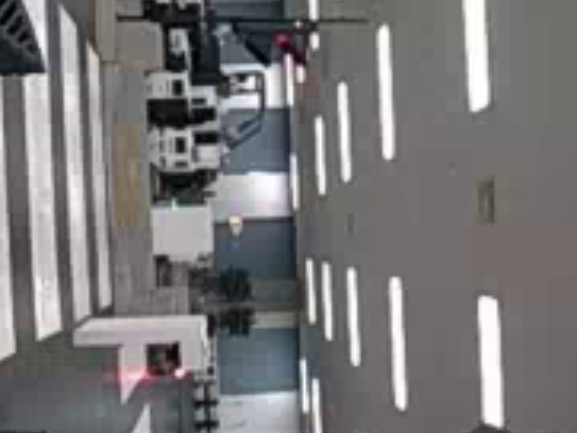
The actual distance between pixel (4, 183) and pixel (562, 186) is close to 2.72 m.
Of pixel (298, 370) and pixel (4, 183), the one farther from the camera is pixel (298, 370).
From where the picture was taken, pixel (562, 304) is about 3.28 m away.
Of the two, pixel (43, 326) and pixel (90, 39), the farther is pixel (90, 39).
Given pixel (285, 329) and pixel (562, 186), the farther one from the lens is pixel (285, 329).
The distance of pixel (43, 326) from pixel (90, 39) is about 2.94 m.
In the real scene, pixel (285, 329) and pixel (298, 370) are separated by 0.89 m, point to point.
